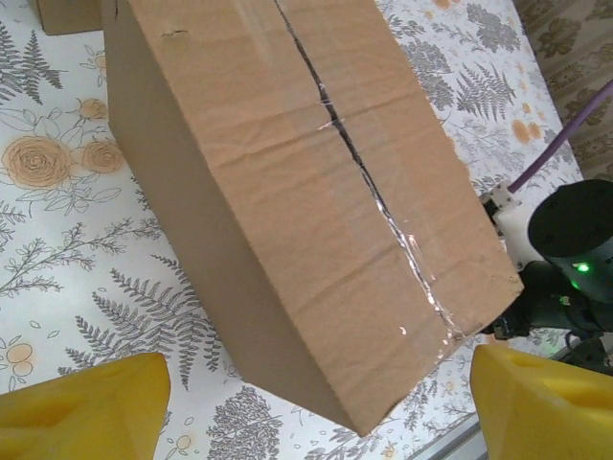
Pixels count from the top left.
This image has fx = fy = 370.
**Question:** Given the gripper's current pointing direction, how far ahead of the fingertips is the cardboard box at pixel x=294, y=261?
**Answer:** The cardboard box at pixel x=294, y=261 is 2.6 in ahead.

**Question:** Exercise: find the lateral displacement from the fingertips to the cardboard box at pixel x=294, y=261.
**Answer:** I'd say 0.3 in left.

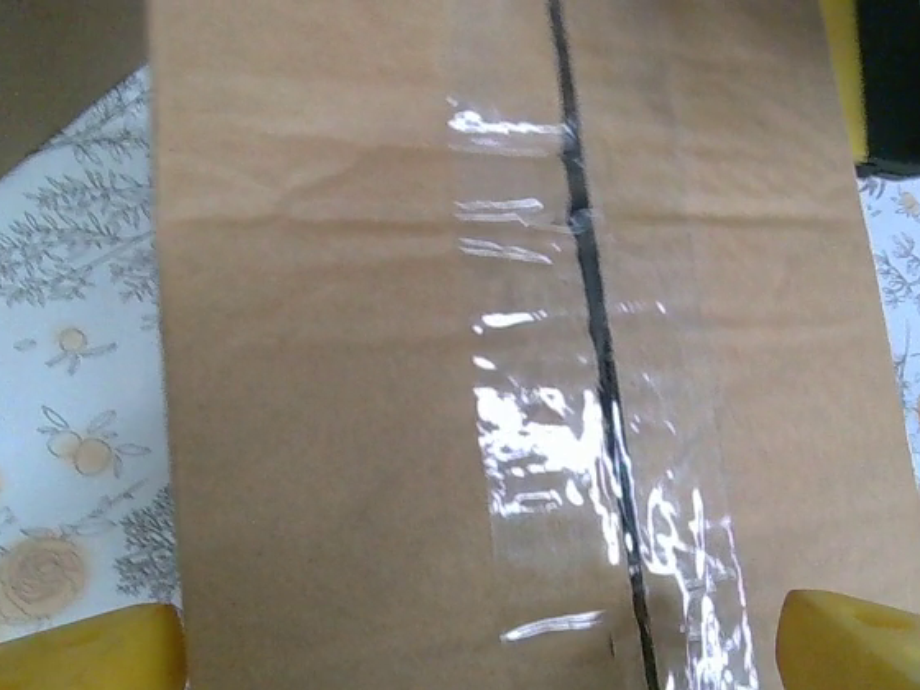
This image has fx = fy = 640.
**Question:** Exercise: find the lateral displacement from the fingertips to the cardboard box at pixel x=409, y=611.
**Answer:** I'd say 0.4 in left.

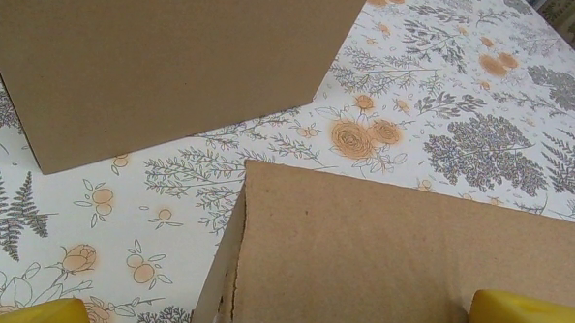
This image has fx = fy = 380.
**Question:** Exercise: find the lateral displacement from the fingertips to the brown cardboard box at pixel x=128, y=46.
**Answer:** I'd say 3.0 in left.

